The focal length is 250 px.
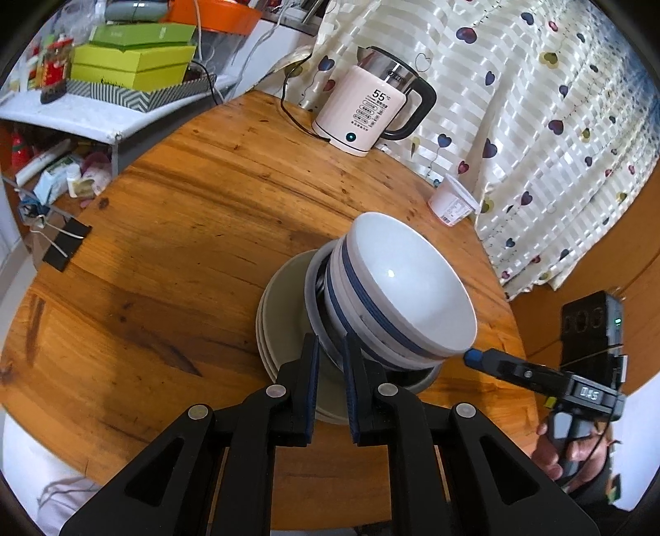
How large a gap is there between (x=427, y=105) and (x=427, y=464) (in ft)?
2.072

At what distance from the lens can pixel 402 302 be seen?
7.10 inches

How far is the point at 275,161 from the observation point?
1.103 feet

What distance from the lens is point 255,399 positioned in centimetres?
7.3

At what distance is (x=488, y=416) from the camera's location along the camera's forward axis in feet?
0.858

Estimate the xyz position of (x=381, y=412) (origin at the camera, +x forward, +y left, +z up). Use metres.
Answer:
(0.073, -0.018, -0.044)

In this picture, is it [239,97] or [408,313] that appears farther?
[239,97]

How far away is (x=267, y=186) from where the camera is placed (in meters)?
0.294

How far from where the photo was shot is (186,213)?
212mm

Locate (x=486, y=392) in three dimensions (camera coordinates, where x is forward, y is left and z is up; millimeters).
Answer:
(289, -232, -169)

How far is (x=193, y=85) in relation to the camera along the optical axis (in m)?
0.330

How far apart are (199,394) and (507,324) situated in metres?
0.579

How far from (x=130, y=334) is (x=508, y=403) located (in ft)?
1.639

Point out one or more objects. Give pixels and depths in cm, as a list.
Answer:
- black handle [427,99]: 44.0 cm
- round orange-brown wooden table [186,206]: 21.6 cm
- white plastic cup [452,202]: 50.5 cm

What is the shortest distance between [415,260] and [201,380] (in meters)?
0.180

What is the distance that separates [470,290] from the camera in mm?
427

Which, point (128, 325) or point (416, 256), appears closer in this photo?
point (128, 325)

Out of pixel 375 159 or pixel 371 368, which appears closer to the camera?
pixel 371 368
